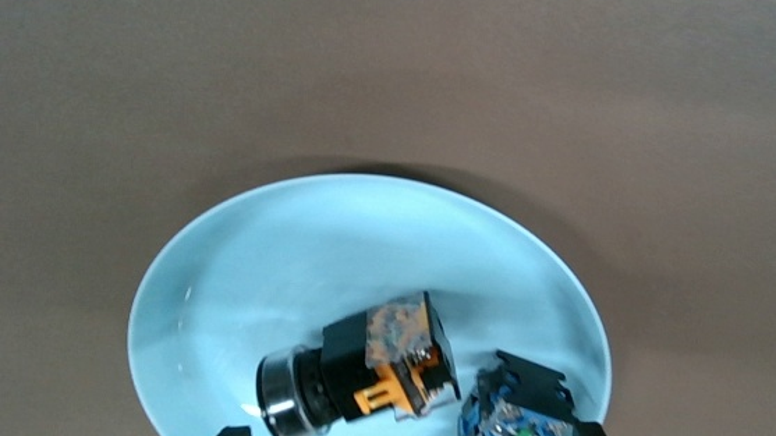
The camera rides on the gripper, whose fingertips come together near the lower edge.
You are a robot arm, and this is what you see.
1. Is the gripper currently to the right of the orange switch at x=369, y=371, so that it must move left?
Yes.
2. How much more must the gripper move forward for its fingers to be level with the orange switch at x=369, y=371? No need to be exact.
0.02 m.
